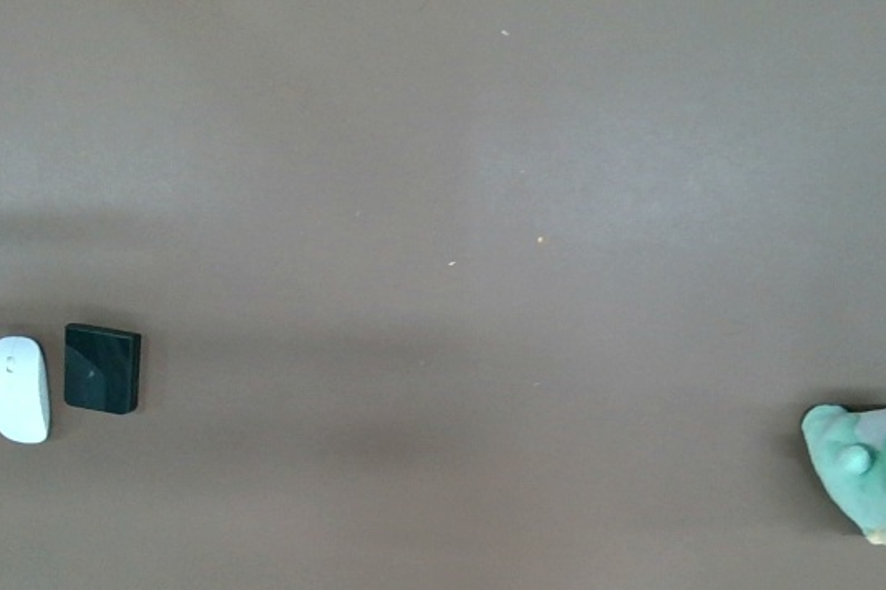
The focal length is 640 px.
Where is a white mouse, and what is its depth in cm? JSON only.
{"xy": [19, 396], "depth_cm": 64.5}
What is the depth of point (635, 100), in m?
0.54
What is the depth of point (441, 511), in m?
0.64
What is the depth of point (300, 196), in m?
0.59
